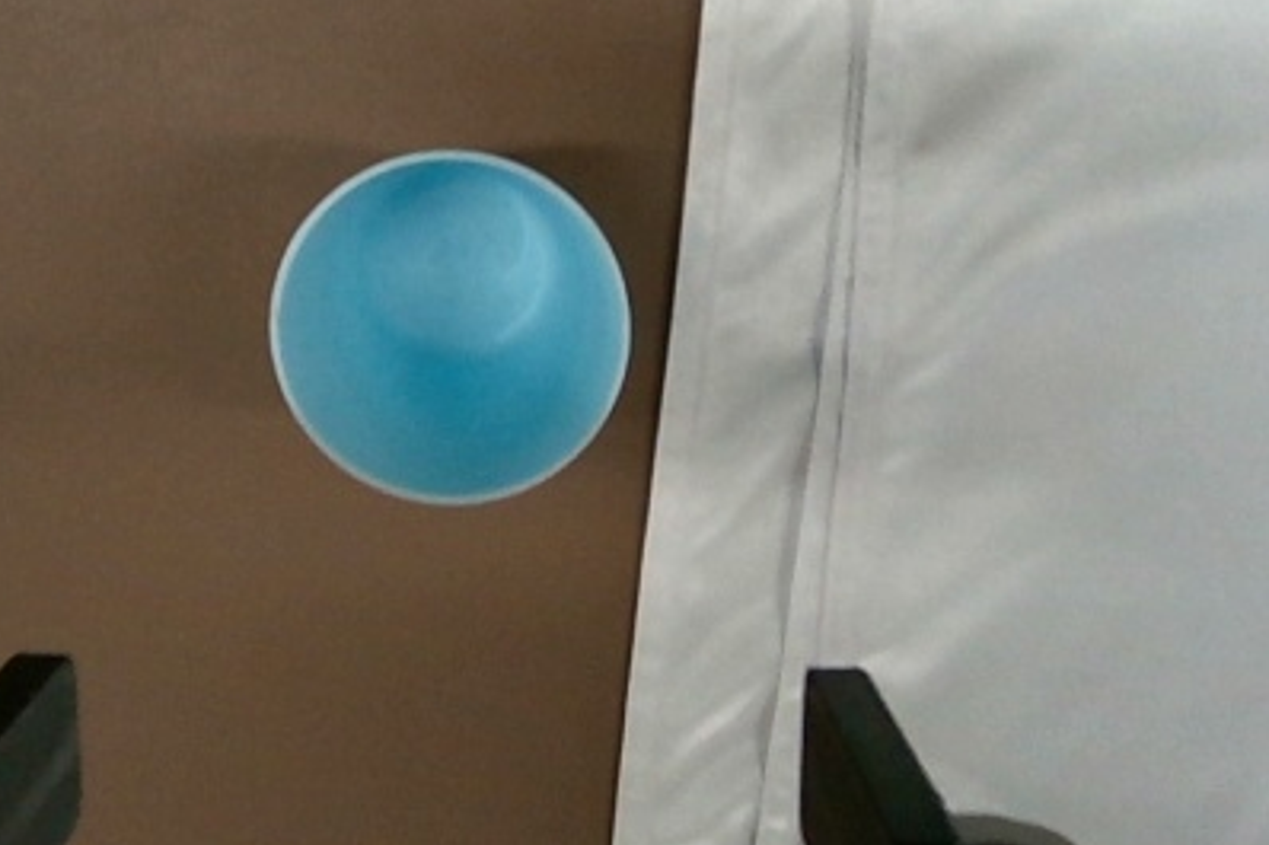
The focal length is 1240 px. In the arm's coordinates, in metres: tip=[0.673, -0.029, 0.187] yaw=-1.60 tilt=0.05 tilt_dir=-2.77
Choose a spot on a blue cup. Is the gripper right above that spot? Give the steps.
Blue cup: pixel (451, 323)
Going straight down, the gripper lands at: (464, 455)
Offset right in the picture: about -0.005 m
Offset up in the picture: about 0.019 m
Picture right, in the arm's axes = (cos(yaw), sin(yaw)) = (cos(-1.60), sin(-1.60)) = (-0.029, -1.000)
Picture up, in the arm's axes = (-sin(yaw), cos(yaw)) = (1.000, -0.029)
Move = offset right * picture right + offset up * picture up = -0.005 * (-0.029, -1.000) + 0.019 * (1.000, -0.029) = (0.019, 0.004) m
Target = tip + move = (0.673, -0.029) + (0.019, 0.004) = (0.692, -0.025) m
Length of the move = sqrt(0.019^2 + 0.004^2) = 0.019 m
Lined up (within 0.02 m)? 0.019 < 0.02, so yes
